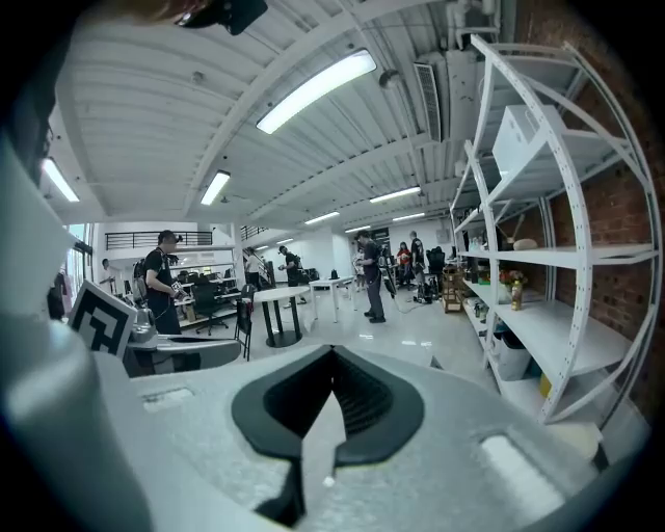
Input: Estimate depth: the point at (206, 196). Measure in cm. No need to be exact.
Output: 215
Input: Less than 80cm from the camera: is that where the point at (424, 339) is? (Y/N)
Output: N
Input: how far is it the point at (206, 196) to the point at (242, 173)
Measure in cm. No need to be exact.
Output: 76
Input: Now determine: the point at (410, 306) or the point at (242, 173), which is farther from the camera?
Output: point at (410, 306)
